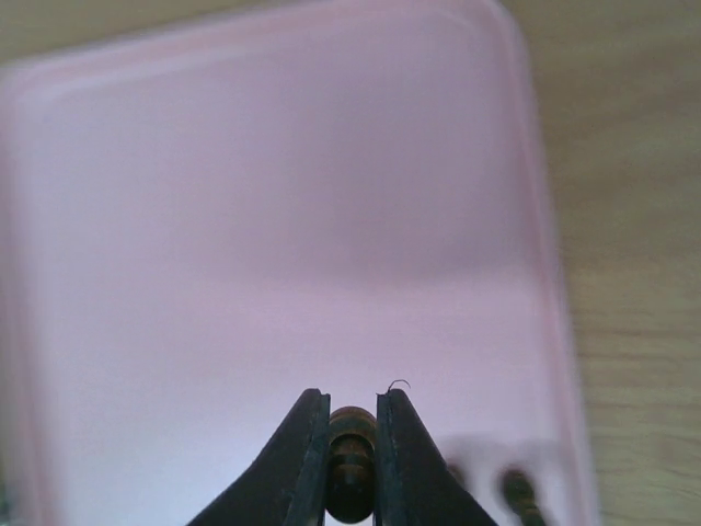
camera range to point (602,404) (metres) = 0.17
point (526,278) depth (metres) = 0.17
point (469,221) observed depth (metres) = 0.17
